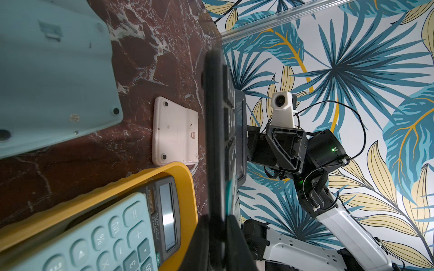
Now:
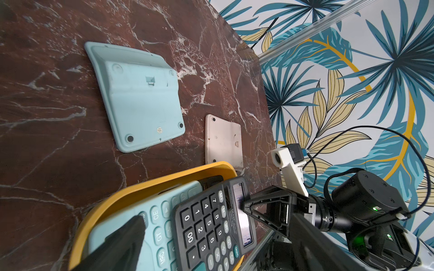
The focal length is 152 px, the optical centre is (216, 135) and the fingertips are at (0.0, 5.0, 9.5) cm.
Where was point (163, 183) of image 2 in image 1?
[74, 213]
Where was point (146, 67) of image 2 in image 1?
[40, 3]
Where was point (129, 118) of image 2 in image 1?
out of view
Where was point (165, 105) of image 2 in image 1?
[86, 80]
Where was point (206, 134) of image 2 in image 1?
[154, 122]
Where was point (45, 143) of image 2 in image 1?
out of view
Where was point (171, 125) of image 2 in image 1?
[97, 111]
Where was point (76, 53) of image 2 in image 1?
out of view
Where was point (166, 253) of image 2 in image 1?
out of view
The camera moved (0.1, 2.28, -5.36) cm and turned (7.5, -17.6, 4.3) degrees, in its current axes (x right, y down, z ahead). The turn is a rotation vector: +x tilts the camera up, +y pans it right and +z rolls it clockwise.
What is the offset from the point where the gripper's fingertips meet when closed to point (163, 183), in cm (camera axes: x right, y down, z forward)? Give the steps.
Same point in image 1: (74, 213)
Lens distortion: small
Without the rotation = (74, 213) rotated by (-7.5, 17.6, -4.3) degrees = (143, 229)
Disparity in y = 229 - 183 = 46 px
Pixels from centre = 229 - 135 = 94 px
Depth = (focal length · move down - pixels from centre · move ahead) / disparity = (152 · 2.28 - 94 · (-5.36)) / 46 = (346.56 - (-503.84)) / 46 = 850.4 / 46 = 18.5 cm
Right of the camera ≈ -6.5 cm
Down from the camera ≈ 5.5 cm
From the fingertips = (right, down, depth) - fingertips = (-6.5, 5.5, 18.5) - (0.0, 5.0, 9.5) = (-6.5, 0.5, 9.0) cm
Would the fingertips close on that exact spot? no
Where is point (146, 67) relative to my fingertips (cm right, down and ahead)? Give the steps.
Same point in image 1: (40, 3)
Lens distortion: small
Without the rotation = (40, 3) rotated by (-7.5, 17.6, -4.3) degrees = (125, 67)
Disparity in x = 125 - 146 = -21 px
Pixels from centre = 125 - 216 = -91 px
Depth = (focal length · move right - pixels from centre · move ahead) / disparity = (152 · 0.1 - (-91) · (-5.36)) / (-21) = (15.2 - 487.76) / (-21) = -472.56 / (-21) = 22.5 cm
Right of the camera ≈ -10.4 cm
Down from the camera ≈ -9.4 cm
From the fingertips = (right, down, depth) - fingertips = (-10.4, -9.4, 22.5) - (0.0, 5.0, 9.5) = (-10.4, -14.4, 13.0) cm
Would the fingertips close on that exact spot? no
